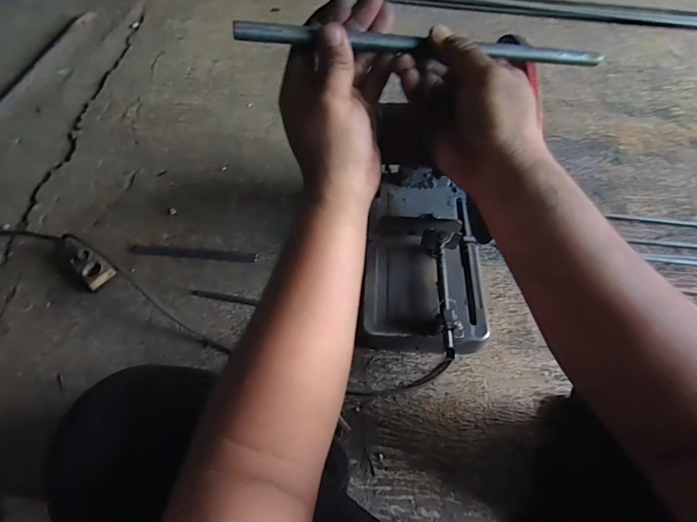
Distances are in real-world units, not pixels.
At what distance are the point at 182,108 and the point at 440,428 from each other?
46.49 inches

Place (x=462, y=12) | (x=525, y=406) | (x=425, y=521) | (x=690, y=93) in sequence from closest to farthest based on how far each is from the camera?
(x=425, y=521) < (x=525, y=406) < (x=690, y=93) < (x=462, y=12)

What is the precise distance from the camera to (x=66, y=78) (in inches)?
51.22

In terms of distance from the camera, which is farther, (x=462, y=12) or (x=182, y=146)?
(x=462, y=12)

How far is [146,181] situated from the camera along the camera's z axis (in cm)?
103.0

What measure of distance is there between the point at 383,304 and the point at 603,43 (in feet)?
4.51

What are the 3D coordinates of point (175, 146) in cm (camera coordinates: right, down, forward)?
(-51.2, -33.9, 111.2)

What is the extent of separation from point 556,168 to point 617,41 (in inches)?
60.12

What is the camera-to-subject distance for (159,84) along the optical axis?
1270 millimetres

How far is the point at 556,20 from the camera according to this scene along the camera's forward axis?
4.754 feet

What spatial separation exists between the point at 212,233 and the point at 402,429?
0.63m

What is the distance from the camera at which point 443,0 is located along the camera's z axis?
147.7 cm

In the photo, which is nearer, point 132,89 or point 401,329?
point 401,329

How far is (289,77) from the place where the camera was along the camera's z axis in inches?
10.72

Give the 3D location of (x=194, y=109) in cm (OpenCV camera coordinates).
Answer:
(-49.5, -48.5, 120.0)

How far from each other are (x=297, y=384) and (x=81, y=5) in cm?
208.5

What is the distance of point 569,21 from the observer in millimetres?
1438

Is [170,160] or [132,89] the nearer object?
[170,160]

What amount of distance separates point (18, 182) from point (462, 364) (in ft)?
4.18

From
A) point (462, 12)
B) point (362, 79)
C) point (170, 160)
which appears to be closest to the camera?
point (362, 79)

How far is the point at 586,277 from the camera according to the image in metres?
0.25

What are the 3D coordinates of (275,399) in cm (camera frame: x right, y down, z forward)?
(-4.9, 9.2, 24.9)

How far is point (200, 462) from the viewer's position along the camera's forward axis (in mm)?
243
